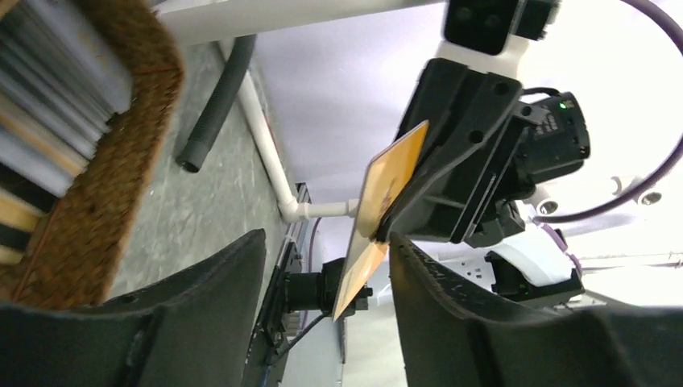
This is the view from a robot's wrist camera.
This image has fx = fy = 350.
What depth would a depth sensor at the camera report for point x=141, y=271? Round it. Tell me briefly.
29 cm, roughly.
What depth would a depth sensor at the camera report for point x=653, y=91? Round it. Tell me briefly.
66 cm, roughly.
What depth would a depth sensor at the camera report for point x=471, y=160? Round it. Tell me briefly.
20 cm, roughly.
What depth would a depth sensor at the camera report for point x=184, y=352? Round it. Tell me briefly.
7 cm, roughly.
